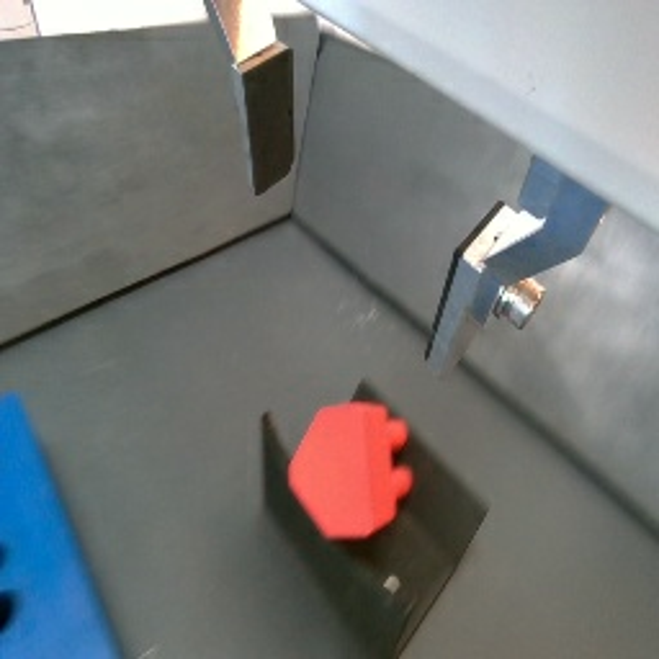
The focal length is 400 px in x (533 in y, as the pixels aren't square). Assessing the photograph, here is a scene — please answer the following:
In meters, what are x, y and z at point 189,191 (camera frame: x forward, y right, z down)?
(0.477, -0.158, -0.125)

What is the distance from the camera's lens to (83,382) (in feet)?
1.181

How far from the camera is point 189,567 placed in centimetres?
27.2

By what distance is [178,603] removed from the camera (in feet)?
0.846

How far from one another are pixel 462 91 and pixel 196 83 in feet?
1.624

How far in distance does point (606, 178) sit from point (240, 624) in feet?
0.871

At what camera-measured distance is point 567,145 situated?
0.064 m

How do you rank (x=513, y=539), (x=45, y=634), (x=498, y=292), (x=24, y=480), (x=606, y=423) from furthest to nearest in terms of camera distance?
(x=606, y=423), (x=513, y=539), (x=24, y=480), (x=45, y=634), (x=498, y=292)

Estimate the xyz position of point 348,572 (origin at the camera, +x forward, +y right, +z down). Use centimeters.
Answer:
(22.7, 1.5, 10.2)

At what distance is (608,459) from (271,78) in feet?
1.167

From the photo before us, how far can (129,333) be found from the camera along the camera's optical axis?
1.321 ft

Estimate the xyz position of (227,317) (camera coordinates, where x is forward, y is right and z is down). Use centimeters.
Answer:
(42.8, -10.0, -1.1)

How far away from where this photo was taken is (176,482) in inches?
12.17

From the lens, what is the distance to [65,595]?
20.8 centimetres

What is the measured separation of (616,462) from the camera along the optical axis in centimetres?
33.3

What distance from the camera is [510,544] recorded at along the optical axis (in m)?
0.301

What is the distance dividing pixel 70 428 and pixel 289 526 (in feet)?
0.644

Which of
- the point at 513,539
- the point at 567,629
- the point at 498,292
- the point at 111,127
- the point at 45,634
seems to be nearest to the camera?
the point at 498,292

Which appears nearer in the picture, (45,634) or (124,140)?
(45,634)

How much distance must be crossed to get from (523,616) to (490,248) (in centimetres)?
25.1

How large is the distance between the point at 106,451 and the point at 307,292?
0.239 meters

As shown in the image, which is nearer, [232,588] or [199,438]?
[232,588]

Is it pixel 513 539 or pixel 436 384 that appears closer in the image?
pixel 513 539
